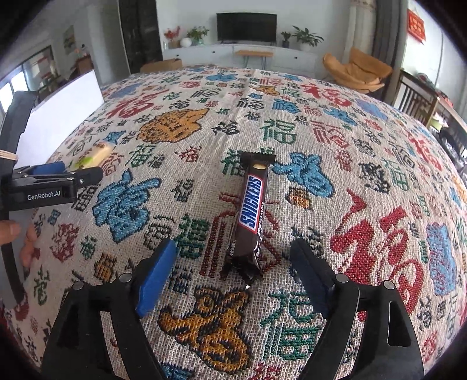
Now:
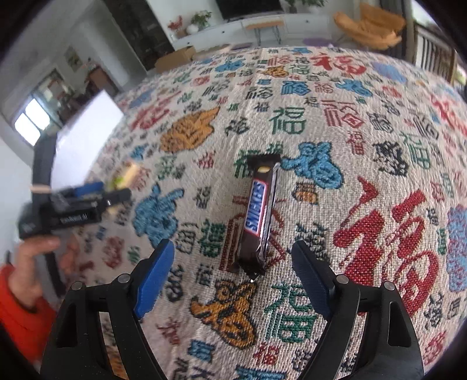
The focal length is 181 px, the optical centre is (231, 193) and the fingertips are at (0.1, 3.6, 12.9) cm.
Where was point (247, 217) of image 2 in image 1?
[243, 211]
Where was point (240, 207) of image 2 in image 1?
[228, 205]
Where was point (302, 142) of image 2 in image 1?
[293, 152]
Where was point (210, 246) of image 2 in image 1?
[189, 246]
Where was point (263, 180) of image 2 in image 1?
[259, 176]
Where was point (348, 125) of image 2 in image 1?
[336, 144]
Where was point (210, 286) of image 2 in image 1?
[188, 294]
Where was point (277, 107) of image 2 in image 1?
[268, 118]
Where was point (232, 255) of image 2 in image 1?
[217, 257]
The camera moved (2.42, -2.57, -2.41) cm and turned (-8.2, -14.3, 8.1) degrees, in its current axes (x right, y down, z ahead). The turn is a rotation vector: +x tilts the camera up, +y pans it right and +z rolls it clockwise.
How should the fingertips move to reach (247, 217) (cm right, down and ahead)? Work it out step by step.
Match in image 1: (243, 211)
Lens distortion: small
Without the rotation = (243, 211) rotated by (8.2, 14.3, -8.1) degrees = (291, 180)
Disparity in x = 291 - 247 = 44 px
Pixels from centre = 291 - 231 = 60 px
Depth = (focal length * move right - pixels from centre * move ahead) / disparity = (181 * 2.42 - 60 * (-2.41)) / 44 = (438.02 - (-144.6)) / 44 = 582.62 / 44 = 13.2 cm
Right of the camera = (x - centre x) * depth / focal length = (247 - 231) * 13.2 / 181 = 1.2 cm
Down from the camera = (y - centre y) * depth / focal length = (217 - 193) * 13.2 / 181 = 1.8 cm
From the fingertips = (right, down, depth) - fingertips = (1.2, 1.8, 13.2) - (0.1, 3.6, 12.9) = (1.1, -1.8, 0.3) cm
Would the fingertips close on that exact spot? maybe
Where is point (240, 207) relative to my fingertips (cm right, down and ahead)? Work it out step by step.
Match in image 1: (228, 205)
Lens distortion: small
Without the rotation = (228, 205) rotated by (8.2, 14.3, -8.1) degrees = (274, 176)
Disparity in x = 274 - 240 = 34 px
Pixels from centre = 274 - 231 = 43 px
Depth = (focal length * move right - pixels from centre * move ahead) / disparity = (181 * 2.42 - 43 * (-2.41)) / 34 = (438.02 - (-103.63)) / 34 = 541.65 / 34 = 15.9 cm
Right of the camera = (x - centre x) * depth / focal length = (240 - 231) * 15.9 / 181 = 0.8 cm
Down from the camera = (y - centre y) * depth / focal length = (207 - 193) * 15.9 / 181 = 1.2 cm
From the fingertips = (right, down, depth) - fingertips = (0.8, 1.2, 15.9) - (0.1, 3.6, 12.9) = (0.7, -2.4, 3.0) cm
Would the fingertips close on that exact spot? no
